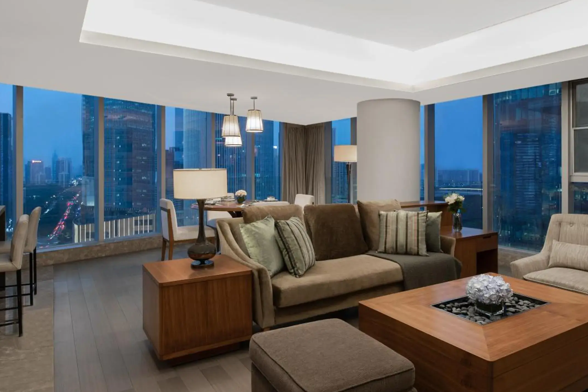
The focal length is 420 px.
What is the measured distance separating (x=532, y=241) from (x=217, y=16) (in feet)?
16.0

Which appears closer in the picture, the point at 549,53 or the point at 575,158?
the point at 549,53

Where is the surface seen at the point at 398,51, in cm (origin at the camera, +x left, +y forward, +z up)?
(-128, 531, 178)

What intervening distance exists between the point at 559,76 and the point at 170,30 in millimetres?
3956

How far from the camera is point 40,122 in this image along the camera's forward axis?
224 inches

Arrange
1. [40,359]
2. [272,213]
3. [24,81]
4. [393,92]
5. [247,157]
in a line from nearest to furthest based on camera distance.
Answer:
1. [40,359]
2. [272,213]
3. [24,81]
4. [393,92]
5. [247,157]

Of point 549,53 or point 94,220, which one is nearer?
point 549,53

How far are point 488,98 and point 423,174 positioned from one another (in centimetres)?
148

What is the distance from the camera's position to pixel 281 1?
3.61 m

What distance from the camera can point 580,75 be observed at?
454 cm

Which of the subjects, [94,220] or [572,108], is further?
[94,220]

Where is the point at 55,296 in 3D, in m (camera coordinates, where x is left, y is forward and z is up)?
(2.44, 4.11, -1.03)

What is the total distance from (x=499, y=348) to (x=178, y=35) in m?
3.39

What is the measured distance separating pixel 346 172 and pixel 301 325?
6.22 metres

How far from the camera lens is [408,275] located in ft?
12.1

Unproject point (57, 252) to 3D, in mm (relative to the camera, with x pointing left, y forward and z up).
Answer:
(3275, 5578, -788)

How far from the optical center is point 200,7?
3721 millimetres

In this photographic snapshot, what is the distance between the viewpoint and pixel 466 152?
21.3ft

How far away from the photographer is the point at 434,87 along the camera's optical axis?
16.8 feet

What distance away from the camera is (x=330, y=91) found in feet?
17.3

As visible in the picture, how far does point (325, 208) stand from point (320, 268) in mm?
724

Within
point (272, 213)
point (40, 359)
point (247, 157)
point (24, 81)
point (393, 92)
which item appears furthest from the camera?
point (247, 157)

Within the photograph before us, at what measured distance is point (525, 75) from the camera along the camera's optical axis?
4510mm
